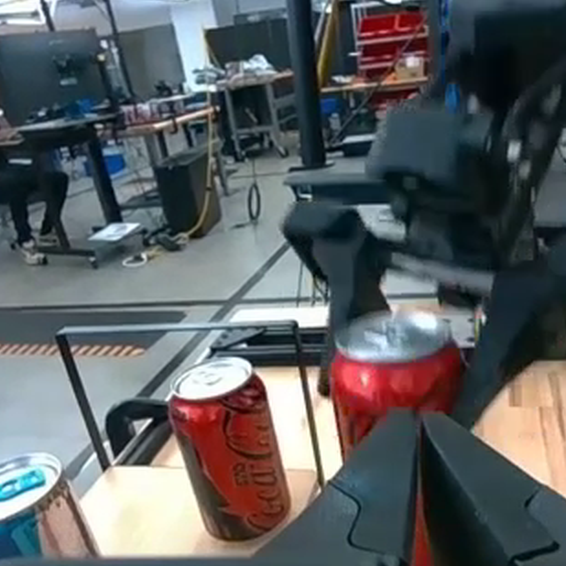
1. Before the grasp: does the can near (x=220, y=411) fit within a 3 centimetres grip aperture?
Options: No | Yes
No
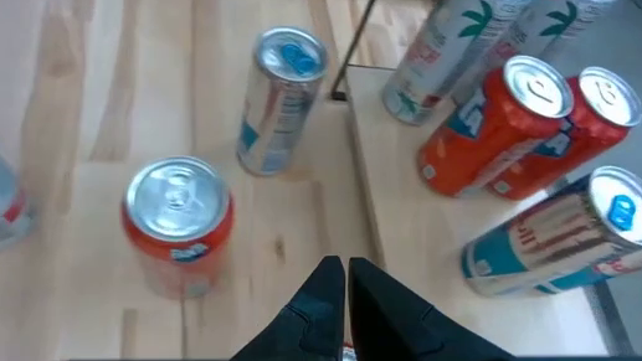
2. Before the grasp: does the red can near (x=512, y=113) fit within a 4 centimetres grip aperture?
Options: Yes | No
No
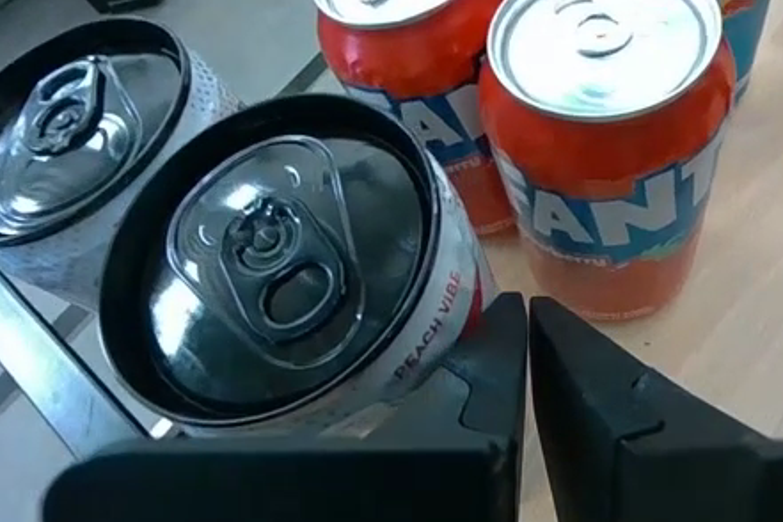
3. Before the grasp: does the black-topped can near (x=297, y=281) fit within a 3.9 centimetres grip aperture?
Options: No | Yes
No
